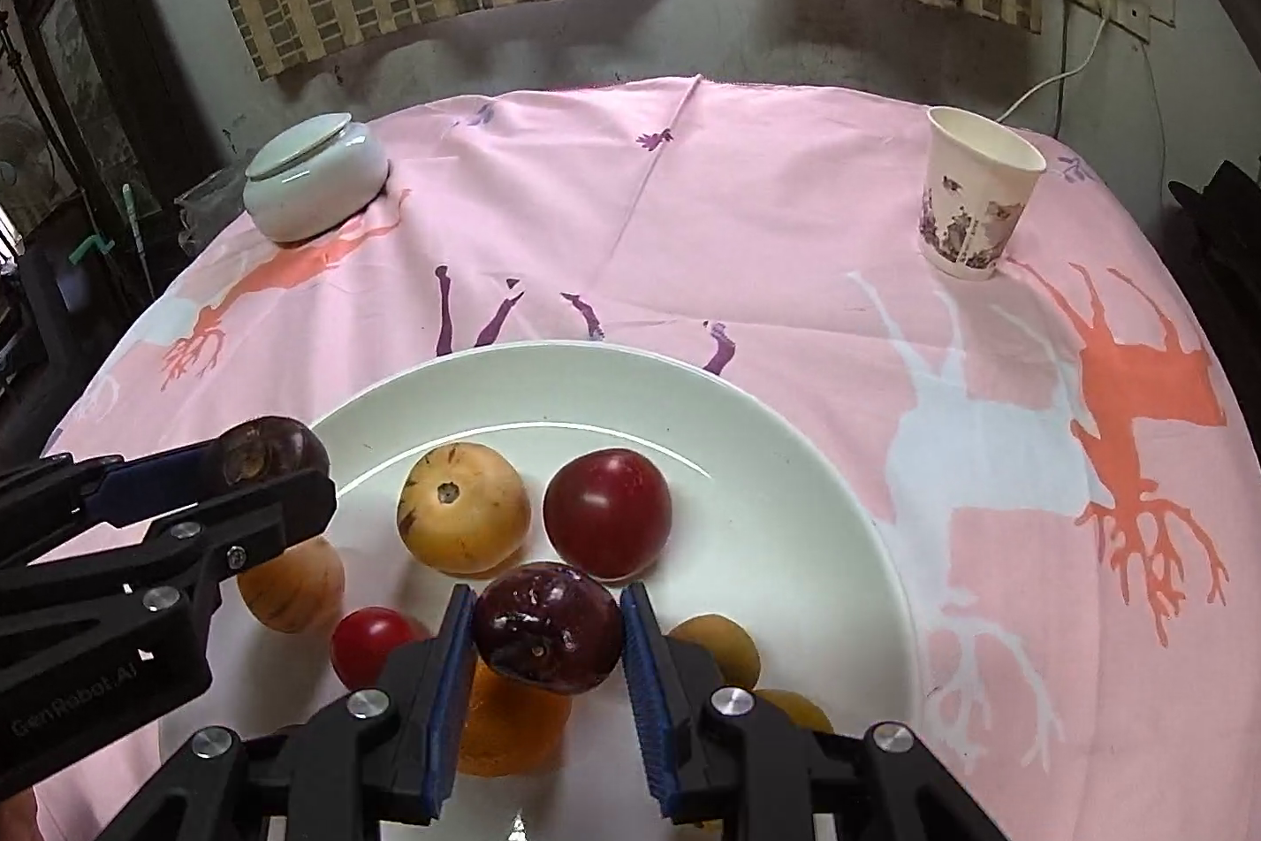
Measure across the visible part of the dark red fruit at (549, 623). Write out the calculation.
Real span: about 2.7 cm
Endpoints: (531, 683), (568, 566)
Apparent span = sqrt((568 - 531)^2 + (683 - 566)^2) = 123 px
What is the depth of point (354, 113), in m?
1.036
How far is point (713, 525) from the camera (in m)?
0.177
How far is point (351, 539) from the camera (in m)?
0.211
